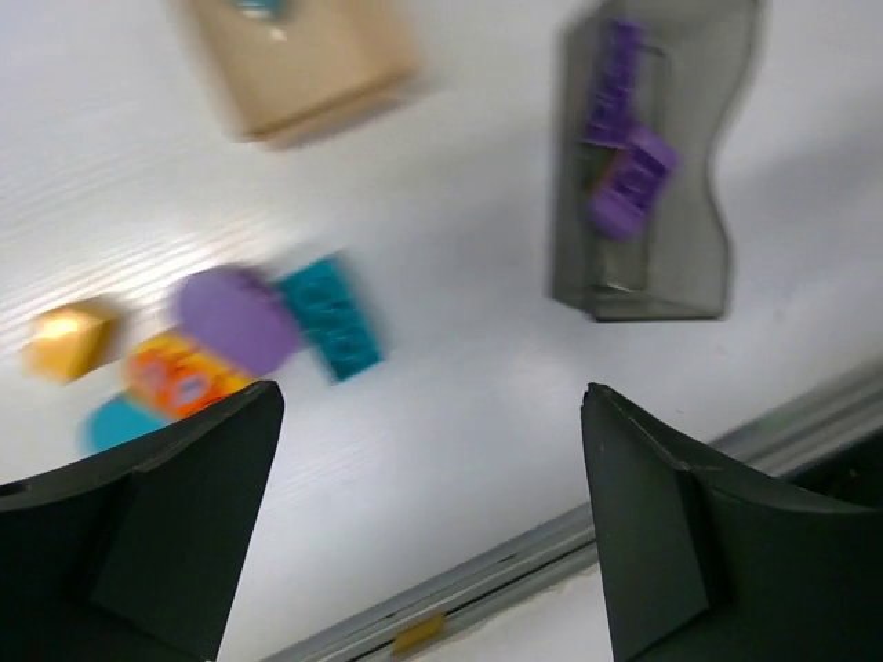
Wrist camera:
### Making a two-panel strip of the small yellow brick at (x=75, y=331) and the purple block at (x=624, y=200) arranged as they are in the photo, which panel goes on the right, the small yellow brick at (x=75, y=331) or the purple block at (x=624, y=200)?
the purple block

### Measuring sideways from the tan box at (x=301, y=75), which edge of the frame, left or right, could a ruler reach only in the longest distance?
right

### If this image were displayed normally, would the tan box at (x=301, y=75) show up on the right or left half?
left

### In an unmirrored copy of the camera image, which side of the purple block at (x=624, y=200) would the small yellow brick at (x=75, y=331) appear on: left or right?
left

